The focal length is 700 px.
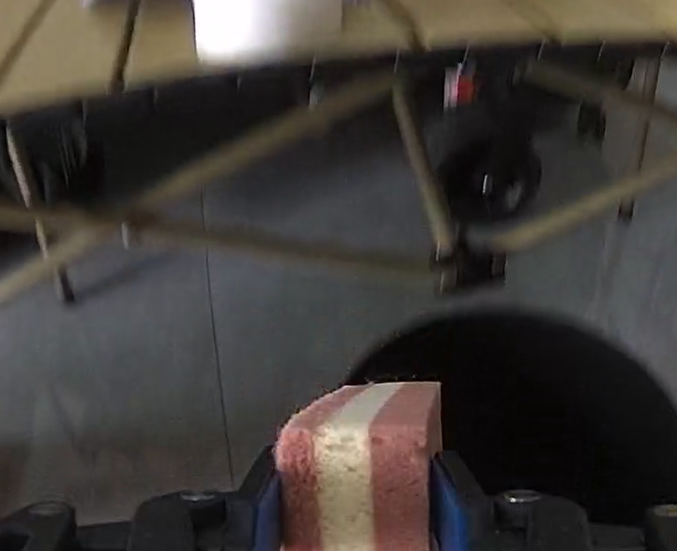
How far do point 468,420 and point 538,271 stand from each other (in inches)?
18.01

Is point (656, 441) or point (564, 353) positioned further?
point (564, 353)

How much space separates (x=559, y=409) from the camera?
1.593 ft

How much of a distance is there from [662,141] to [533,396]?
0.897 metres

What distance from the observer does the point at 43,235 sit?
2.780ft

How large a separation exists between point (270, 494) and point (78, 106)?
0.614 ft

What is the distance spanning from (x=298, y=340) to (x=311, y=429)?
717 mm

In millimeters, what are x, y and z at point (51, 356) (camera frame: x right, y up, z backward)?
(-375, -103, -849)

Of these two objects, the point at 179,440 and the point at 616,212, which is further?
the point at 616,212

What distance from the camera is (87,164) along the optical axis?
0.880 metres

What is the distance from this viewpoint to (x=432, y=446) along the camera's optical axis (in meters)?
0.139

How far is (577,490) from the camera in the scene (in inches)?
19.76

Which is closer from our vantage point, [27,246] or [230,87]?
[230,87]

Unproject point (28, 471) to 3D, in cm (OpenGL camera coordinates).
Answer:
(-35.3, -21.9, -71.0)

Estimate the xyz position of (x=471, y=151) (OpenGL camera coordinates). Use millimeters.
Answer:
(182, 172, -937)

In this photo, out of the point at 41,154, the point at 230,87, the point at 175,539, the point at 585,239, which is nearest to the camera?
the point at 175,539

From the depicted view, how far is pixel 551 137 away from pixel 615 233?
29.3 centimetres

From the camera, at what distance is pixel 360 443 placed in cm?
13.0

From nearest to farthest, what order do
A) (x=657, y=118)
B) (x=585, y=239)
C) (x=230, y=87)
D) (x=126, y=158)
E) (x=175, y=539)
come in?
(x=175, y=539), (x=230, y=87), (x=657, y=118), (x=585, y=239), (x=126, y=158)

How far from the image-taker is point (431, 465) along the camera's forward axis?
0.132m

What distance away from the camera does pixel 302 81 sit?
0.260m

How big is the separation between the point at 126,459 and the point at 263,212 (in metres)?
0.469

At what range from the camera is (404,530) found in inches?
5.11
